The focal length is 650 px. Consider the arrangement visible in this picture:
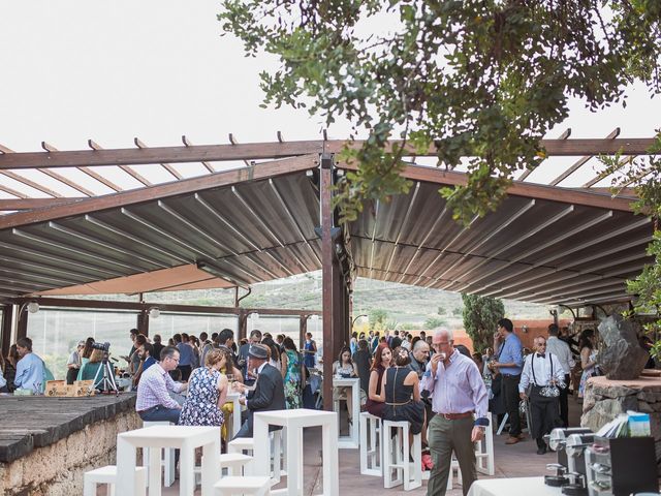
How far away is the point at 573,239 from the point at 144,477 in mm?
7833

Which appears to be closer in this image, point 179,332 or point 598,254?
point 598,254

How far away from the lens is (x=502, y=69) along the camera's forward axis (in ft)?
9.80

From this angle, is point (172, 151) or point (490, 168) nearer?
point (490, 168)

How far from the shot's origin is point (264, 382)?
579 centimetres

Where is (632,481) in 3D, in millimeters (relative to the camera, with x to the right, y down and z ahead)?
(1080, 832, 2326)

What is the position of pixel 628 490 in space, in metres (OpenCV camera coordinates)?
(1.06, 0.86, 2.32)

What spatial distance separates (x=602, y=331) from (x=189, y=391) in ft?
15.3

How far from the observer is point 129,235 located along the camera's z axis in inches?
394

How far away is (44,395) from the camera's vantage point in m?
7.70

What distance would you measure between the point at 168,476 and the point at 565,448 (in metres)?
4.96

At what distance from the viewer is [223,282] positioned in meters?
17.5

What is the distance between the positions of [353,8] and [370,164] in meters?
1.20

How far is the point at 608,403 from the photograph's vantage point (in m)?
6.53

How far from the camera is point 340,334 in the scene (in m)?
13.6

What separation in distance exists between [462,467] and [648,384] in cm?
270

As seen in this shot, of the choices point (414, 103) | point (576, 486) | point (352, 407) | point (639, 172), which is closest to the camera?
point (414, 103)

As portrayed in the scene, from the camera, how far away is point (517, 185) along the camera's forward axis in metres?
7.55

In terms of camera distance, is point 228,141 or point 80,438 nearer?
point 80,438

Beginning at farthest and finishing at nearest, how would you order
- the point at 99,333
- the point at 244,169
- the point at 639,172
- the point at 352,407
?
1. the point at 99,333
2. the point at 352,407
3. the point at 244,169
4. the point at 639,172

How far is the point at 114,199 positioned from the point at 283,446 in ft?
12.2

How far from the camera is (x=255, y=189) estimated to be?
887 cm

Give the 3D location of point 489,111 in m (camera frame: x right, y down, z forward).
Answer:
(0.56, -0.48, 2.30)
